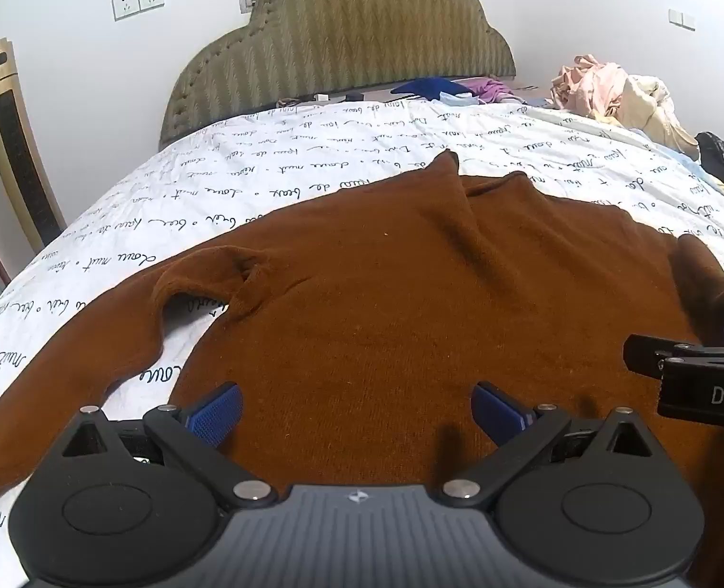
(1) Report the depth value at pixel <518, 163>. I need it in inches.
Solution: about 18.1 inches
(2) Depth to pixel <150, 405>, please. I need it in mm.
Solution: about 182 millimeters
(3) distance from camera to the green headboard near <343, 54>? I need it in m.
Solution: about 1.193 meters
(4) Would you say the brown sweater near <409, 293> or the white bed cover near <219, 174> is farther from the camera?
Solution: the white bed cover
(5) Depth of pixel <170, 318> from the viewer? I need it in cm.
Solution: about 23.7 centimeters
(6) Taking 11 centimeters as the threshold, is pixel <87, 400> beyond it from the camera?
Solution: yes
